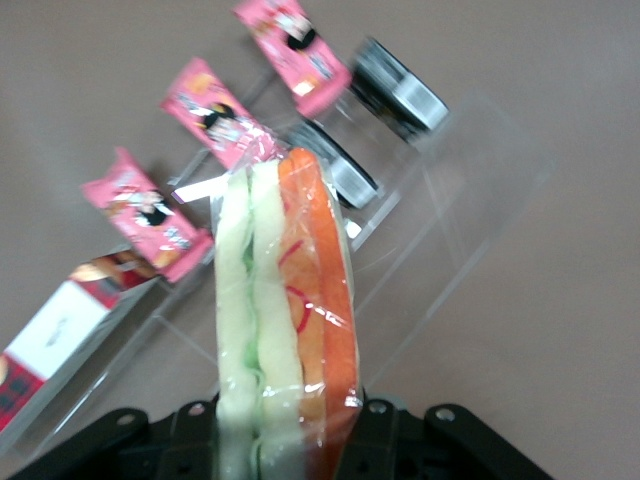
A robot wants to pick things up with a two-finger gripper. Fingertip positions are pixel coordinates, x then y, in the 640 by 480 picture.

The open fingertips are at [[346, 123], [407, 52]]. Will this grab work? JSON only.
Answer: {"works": true}

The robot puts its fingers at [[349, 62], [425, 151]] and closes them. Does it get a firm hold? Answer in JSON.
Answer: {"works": true}

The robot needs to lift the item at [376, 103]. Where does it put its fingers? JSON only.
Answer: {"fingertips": [[391, 42], [396, 159]]}

